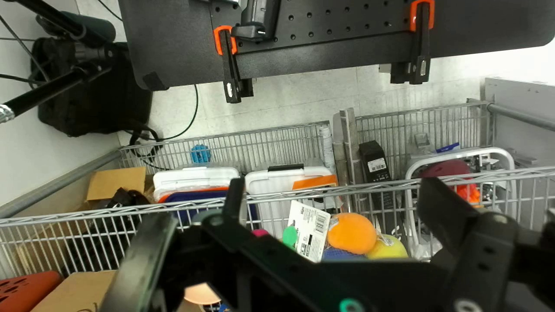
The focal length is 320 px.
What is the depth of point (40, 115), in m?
0.958
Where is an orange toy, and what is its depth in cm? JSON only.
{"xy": [351, 234], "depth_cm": 52.9}
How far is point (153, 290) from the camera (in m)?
0.082
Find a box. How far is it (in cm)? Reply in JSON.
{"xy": [78, 295], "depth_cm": 60.8}
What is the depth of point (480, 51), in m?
0.433
